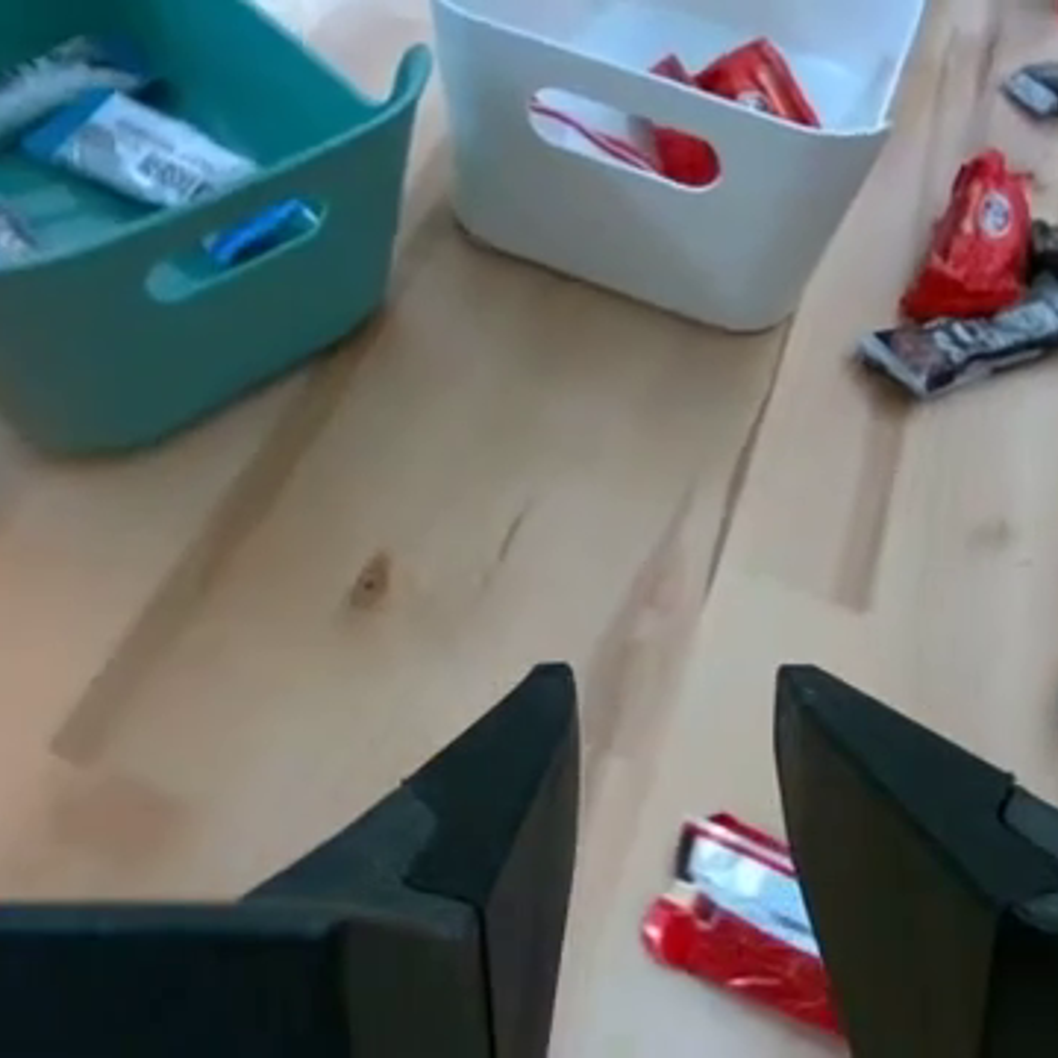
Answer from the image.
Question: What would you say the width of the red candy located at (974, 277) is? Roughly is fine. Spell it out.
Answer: Three centimetres.

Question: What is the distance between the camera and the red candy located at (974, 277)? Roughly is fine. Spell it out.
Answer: Thirty-two centimetres.

